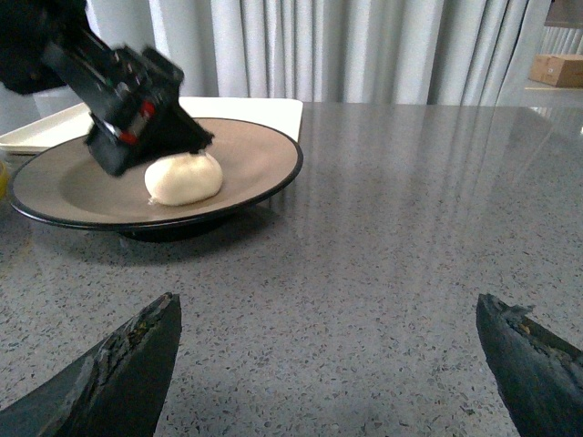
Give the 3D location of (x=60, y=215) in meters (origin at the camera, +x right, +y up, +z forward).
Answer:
(-0.146, 0.005, 0.228)

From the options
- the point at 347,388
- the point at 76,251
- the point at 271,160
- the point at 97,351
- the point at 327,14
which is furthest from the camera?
the point at 327,14

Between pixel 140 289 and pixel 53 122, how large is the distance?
442 millimetres

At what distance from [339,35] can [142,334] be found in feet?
2.232

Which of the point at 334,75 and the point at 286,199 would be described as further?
the point at 334,75

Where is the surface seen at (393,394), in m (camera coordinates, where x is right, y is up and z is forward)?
(0.047, -0.080, 0.167)

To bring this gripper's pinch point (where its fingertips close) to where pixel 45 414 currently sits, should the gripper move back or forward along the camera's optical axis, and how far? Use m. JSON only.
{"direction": "back", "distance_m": 0.042}

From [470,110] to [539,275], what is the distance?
19.75 inches

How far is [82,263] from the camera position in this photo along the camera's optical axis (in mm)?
253

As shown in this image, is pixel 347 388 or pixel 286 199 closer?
pixel 347 388

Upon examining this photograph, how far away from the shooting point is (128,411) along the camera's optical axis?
0.244 feet

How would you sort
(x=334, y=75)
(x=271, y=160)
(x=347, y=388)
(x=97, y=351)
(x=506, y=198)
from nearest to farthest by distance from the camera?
(x=97, y=351)
(x=347, y=388)
(x=271, y=160)
(x=506, y=198)
(x=334, y=75)

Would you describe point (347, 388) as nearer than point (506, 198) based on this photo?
Yes

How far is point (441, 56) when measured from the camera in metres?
0.656

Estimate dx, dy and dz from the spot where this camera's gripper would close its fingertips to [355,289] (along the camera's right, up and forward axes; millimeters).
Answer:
(33, -20, 131)

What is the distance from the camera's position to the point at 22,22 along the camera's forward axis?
19.3cm

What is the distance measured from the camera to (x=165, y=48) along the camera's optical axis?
658mm

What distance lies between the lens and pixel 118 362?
0.070 metres

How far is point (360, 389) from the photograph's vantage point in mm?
169

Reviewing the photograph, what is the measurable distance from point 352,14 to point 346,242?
510 millimetres

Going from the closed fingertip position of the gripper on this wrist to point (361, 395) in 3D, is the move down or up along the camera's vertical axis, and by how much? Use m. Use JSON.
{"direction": "down", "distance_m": 0.057}

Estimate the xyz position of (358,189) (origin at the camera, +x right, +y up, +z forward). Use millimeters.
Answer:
(67, 33, 364)

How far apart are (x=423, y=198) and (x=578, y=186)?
7.02 inches

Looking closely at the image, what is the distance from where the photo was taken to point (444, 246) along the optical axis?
0.276 metres

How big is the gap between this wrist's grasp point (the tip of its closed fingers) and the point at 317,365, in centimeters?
9.4

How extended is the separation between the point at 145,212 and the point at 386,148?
31.3 centimetres

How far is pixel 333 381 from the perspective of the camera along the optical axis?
0.565ft
